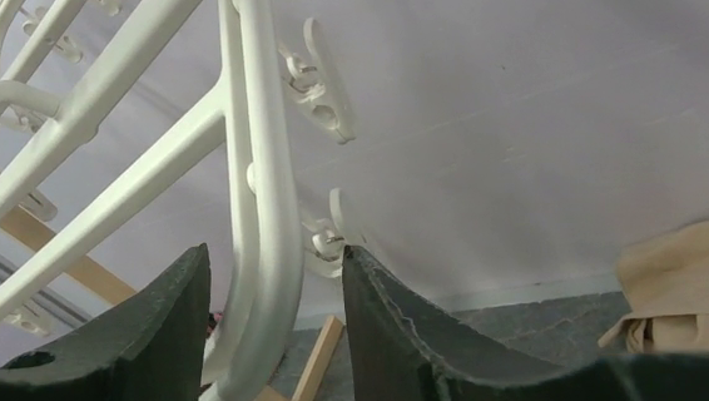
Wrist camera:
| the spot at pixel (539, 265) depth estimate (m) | 0.609 |
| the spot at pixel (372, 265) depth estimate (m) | 0.126 |
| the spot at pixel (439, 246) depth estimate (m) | 0.618 |
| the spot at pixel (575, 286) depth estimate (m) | 0.595 |
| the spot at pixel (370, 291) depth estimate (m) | 0.107 |
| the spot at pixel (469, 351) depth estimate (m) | 0.080 |
